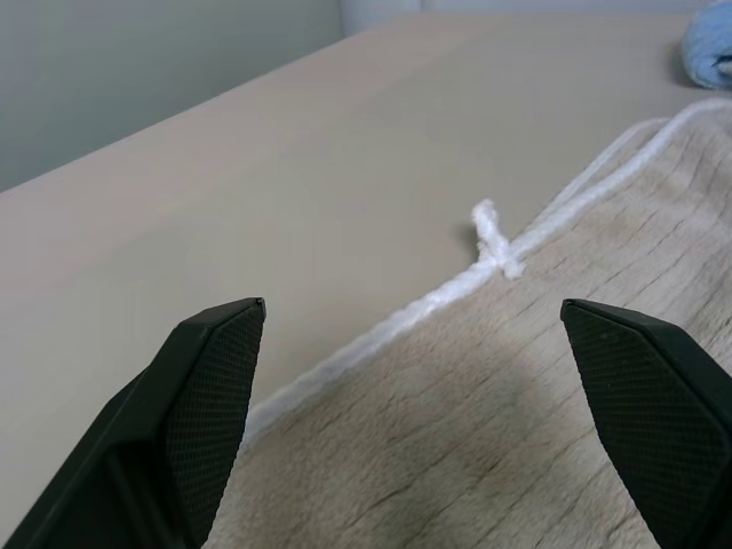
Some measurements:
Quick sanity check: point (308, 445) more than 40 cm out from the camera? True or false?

False

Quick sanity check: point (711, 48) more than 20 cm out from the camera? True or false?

True

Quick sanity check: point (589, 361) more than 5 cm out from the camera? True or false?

True

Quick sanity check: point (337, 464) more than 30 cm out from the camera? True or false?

False

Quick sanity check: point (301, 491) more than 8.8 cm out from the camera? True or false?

True

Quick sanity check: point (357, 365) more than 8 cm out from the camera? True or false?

True

